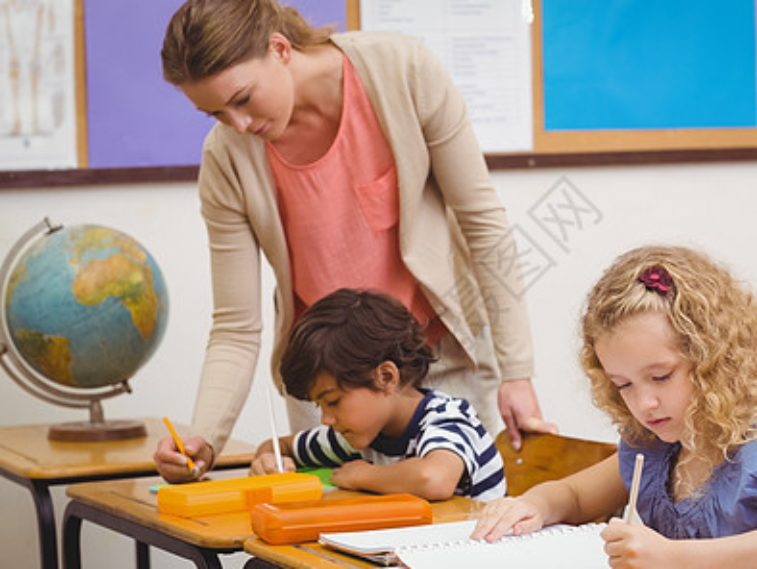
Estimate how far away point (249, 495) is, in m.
3.104
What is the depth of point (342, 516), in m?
2.903
